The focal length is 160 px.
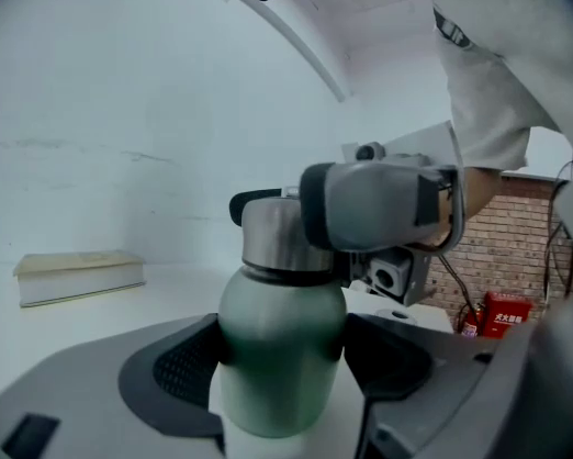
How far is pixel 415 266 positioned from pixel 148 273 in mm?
464

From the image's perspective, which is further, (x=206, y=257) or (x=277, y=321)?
(x=206, y=257)

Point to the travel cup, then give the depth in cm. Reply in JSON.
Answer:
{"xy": [281, 321], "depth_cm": 7.8}

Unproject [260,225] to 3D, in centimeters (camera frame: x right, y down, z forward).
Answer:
(-1.4, -0.2, 8.8)

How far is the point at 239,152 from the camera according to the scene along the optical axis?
576 millimetres

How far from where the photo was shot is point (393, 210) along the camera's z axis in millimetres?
46

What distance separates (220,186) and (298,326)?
21.27 inches

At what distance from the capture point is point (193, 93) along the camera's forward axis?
413 millimetres

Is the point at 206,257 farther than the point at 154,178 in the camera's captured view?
Yes

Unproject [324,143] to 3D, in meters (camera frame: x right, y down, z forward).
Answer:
(0.270, -0.615, 1.094)

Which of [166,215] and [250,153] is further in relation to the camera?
[250,153]

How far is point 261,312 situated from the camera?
8.0 cm

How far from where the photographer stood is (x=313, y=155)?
0.975 meters

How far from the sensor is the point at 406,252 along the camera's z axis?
0.114 meters

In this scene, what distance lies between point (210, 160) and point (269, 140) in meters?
0.315

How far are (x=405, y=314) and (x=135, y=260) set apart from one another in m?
0.484

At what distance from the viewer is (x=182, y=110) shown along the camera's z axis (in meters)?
0.399

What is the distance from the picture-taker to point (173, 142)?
15.60 inches
